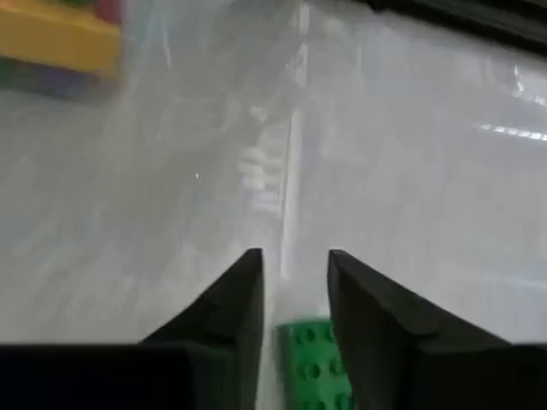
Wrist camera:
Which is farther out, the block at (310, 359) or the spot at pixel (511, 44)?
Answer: the spot at pixel (511, 44)
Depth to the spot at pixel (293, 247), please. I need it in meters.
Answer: 0.22 m
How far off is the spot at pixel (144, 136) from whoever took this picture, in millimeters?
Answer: 226 mm
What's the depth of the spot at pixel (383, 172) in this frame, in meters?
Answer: 0.26 m
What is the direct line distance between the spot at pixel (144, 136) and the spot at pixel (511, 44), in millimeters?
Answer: 361 mm
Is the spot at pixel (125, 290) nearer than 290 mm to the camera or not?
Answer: yes
